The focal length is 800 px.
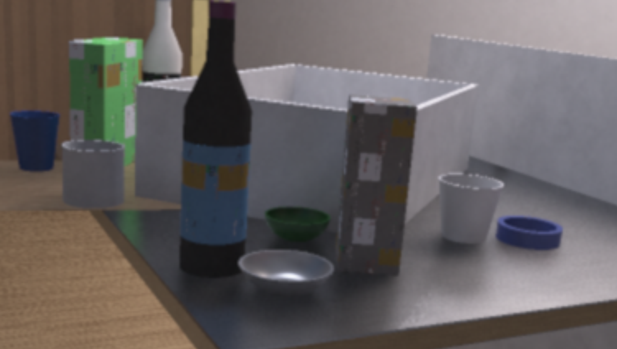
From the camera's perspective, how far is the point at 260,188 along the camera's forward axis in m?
1.14

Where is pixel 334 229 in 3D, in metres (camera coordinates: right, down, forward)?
(0.037, 0.077, 1.113)

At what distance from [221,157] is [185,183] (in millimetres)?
56

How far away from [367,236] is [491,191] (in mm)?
235

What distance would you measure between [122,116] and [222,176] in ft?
1.87

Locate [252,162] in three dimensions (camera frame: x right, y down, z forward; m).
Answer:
(-0.079, -0.017, 1.142)

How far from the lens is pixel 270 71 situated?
1606 mm

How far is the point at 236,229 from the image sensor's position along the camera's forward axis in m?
0.90

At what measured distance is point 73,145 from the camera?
1187mm

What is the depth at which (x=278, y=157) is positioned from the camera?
3.691 ft

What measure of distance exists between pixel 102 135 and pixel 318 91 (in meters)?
0.54

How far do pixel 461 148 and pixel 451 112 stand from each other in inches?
6.49

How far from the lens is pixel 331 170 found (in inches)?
43.27

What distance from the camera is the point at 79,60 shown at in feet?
4.28

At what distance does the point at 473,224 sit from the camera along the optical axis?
109.8cm

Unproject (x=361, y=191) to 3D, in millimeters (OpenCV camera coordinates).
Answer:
(61, 20, 929)

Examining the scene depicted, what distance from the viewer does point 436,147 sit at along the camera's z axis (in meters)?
1.31
